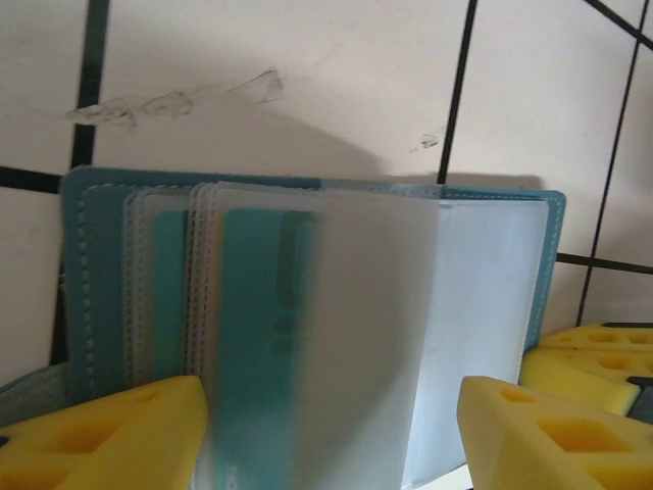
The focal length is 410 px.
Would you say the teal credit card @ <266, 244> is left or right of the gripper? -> From what I can see, left.
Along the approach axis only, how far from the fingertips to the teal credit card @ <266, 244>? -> Still 1.2cm.
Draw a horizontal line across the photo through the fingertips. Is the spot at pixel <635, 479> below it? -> Yes.
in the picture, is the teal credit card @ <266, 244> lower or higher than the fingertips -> The teal credit card @ <266, 244> is higher in the picture.
